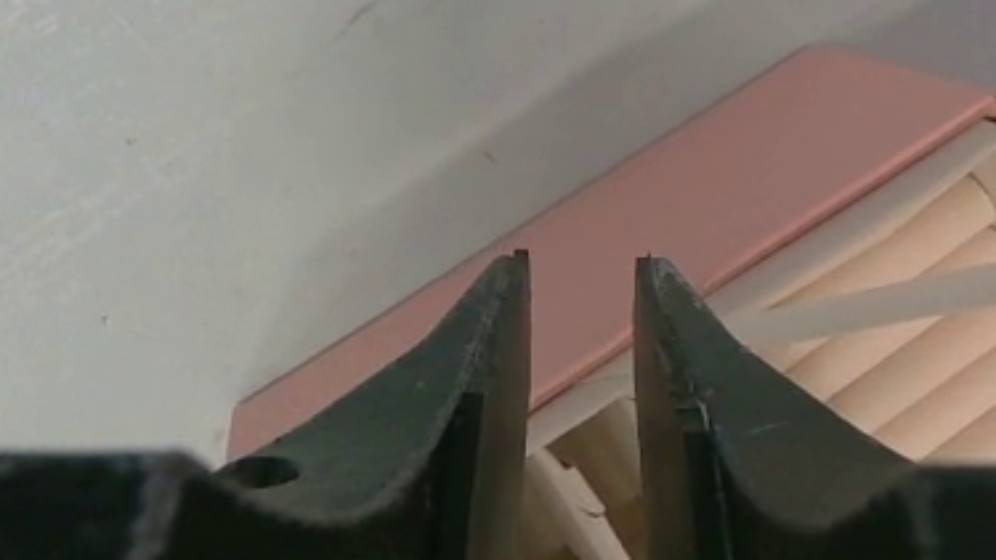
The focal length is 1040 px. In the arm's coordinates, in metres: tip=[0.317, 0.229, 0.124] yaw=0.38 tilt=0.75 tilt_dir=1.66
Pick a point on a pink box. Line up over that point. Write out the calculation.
Pink box: pixel (737, 165)
Where the gripper would land: (472, 154)
Error right in the image ~ 0.051 m
Error up in the image ~ 0.001 m
Image right, in the arm's axes = (cos(yaw), sin(yaw)) = (cos(0.38), sin(0.38)) = (0.929, 0.371)
Image up, in the arm's axes = (-sin(yaw), cos(yaw)) = (-0.371, 0.929)
Move = error right * image right + error up * image up = 0.051 * (0.929, 0.371) + 0.001 * (-0.371, 0.929) = (0.047, 0.020) m
New position = tip + move = (0.317, 0.229) + (0.047, 0.020) = (0.364, 0.249) m
Length of the move = sqrt(0.047**2 + 0.020**2) = 0.051 m
Lined up to begin with (within 0.02 m)? 0.051 >= 0.02, so no
